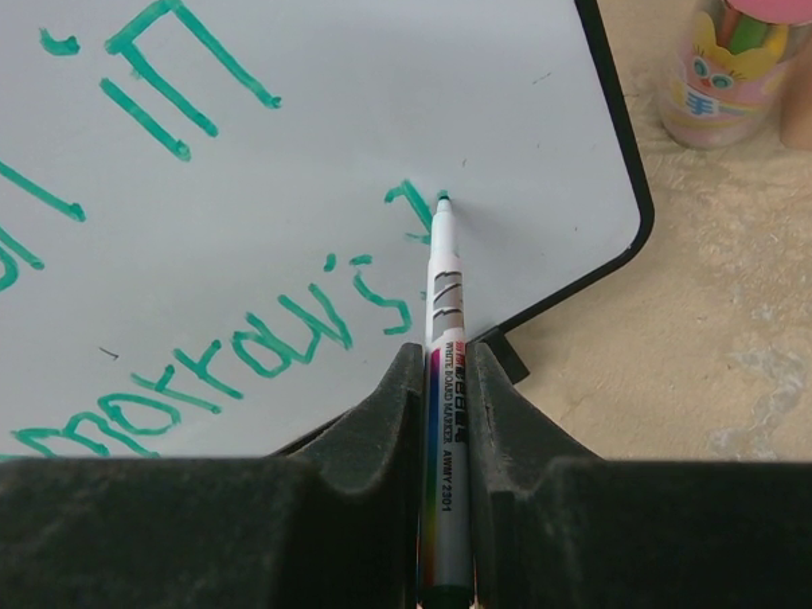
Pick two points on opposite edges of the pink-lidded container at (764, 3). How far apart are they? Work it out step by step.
Actual span ≈ 3.9 cm
Edges: (697, 2), (790, 64)
Span in pixels = sqrt((790 - 697)^2 + (64 - 2)^2) = 112 px
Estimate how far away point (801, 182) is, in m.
0.26
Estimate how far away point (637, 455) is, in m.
0.25
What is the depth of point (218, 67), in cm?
15.5
